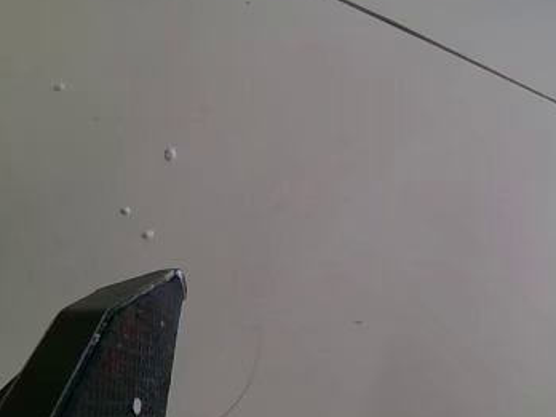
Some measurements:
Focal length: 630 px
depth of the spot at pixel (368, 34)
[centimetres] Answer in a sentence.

Relative to the camera, the spot at pixel (368, 34) sits at a depth of 26.5 centimetres.

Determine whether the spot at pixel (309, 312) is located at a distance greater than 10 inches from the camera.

Nope.

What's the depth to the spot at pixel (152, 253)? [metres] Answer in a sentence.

The distance between the lens and the spot at pixel (152, 253) is 0.199 metres.

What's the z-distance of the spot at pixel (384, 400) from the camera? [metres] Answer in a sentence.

Seen from the camera, the spot at pixel (384, 400) lies at a depth of 0.173 metres.

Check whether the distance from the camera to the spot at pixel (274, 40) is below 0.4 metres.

Yep.

